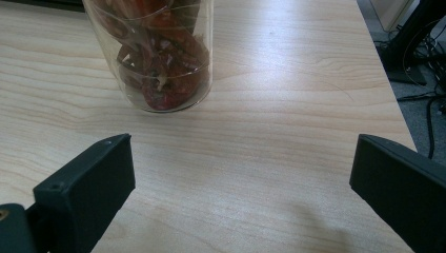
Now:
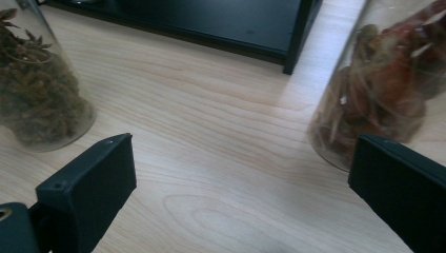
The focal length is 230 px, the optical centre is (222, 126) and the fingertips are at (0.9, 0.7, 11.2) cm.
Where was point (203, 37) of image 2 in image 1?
out of view
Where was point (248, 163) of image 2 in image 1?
[38, 119]
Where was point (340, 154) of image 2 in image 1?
[142, 94]
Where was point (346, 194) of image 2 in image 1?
[143, 134]
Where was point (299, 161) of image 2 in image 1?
[100, 109]
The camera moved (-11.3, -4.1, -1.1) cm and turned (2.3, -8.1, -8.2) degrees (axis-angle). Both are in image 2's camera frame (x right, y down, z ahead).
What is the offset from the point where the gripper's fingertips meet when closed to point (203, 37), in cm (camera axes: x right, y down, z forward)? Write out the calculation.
Match in image 1: out of view, so can't triangulate
Depth ≈ 26.1 cm
Right of the camera = (x - centre x) × depth / focal length = (203 - 222) × 26.1 / 230 = -2.2 cm
Down from the camera = (y - centre y) × depth / focal length = (37 - 126) × 26.1 / 230 = -10.1 cm
From the fingertips = (right, down, depth) - fingertips = (-2.2, -10.1, 26.1) - (0.9, 0.7, 11.2) = (-3.1, -10.8, 14.9) cm
Is that point where the fingertips would close? no
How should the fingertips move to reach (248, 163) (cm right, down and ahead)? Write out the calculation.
Match in image 1: (38, 119)
Lens distortion: small
Corrected for the turn = (38, 119) rotated by (-2.3, 8.1, 8.2) degrees = (88, 107)
Disparity in x = 88 - 248 = -160 px
Pixels from centre = 88 - 222 = -134 px
Depth = (focal length × move right - pixels from centre × move ahead) / disparity = (230 × (-11.3) - (-134) × (-1.1)) / (-160) = (-2599 - 147.4) / (-160) = -2746.4 / (-160) = 17.2 cm
Right of the camera = (x - centre x) × depth / focal length = (248 - 222) × 17.2 / 230 = 1.9 cm
Down from the camera = (y - centre y) × depth / focal length = (163 - 126) × 17.2 / 230 = 2.8 cm
From the fingertips = (right, down, depth) - fingertips = (1.9, 2.8, 17.2) - (0.9, 0.7, 11.2) = (1.0, 2.1, 6.0) cm
Is that point where the fingertips would close? no
